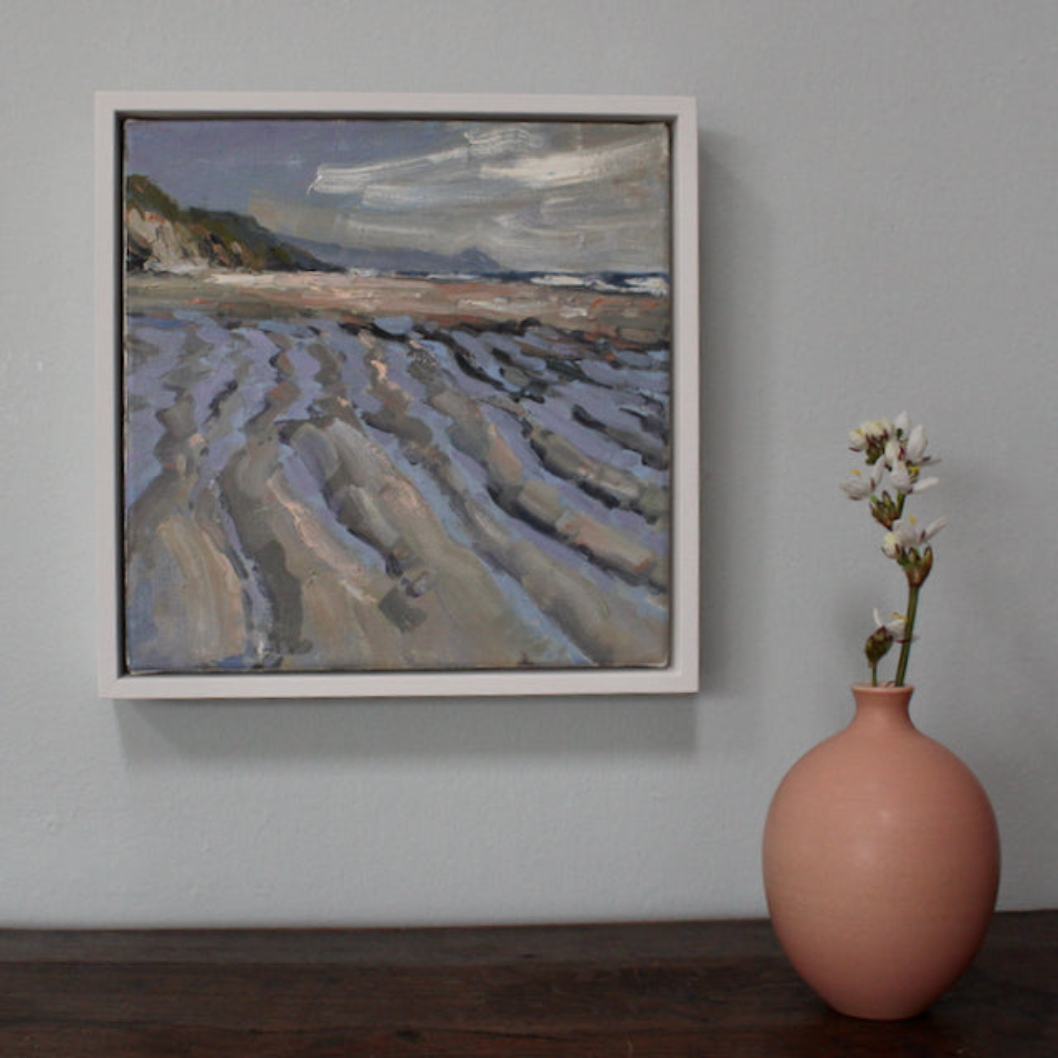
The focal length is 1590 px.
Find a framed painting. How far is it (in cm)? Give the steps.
Position in the image: (399, 395)
Endpoints: (161, 93), (627, 688)
Apparent size = sqrt((627 - 161)^2 + (688 - 93)^2) = 756 px
Actual size: about 38.4 cm
Depth = focal length * actual size / apparent size = 1590 * 38.4 / 756 = 80.8 cm
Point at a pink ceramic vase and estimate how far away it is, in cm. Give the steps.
Position in the image: (880, 863)
Endpoints: (880, 688), (880, 1019)
Apparent size = 1019 - 688 = 331 px
Actual size: about 14.7 cm
Depth = focal length * actual size / apparent size = 1590 * 14.7 / 331 = 70.6 cm
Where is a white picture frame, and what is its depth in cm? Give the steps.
Position in the image: (121, 371)
Endpoints: (96, 341), (696, 430)
Apparent size = sqrt((696 - 96)^2 + (430 - 341)^2) = 607 px
Actual size: about 30.6 cm
Depth = focal length * actual size / apparent size = 1590 * 30.6 / 607 = 80.2 cm
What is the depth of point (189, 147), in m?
0.798
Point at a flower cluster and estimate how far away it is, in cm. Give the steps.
Position in the image: (888, 511)
Endpoints: (891, 422), (901, 683)
Apparent size = sqrt((901 - 891)^2 + (683 - 422)^2) = 261 px
Actual size: about 12.2 cm
Depth = focal length * actual size / apparent size = 1590 * 12.2 / 261 = 74.3 cm
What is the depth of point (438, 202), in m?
0.807
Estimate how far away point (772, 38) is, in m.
0.827
